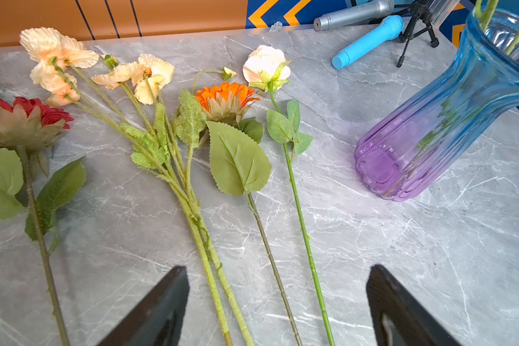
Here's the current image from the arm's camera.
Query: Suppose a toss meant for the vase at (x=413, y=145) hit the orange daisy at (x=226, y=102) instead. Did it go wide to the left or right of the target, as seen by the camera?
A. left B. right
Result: A
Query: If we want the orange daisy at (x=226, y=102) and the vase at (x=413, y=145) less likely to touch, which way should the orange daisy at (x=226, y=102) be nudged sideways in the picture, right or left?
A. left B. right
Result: A
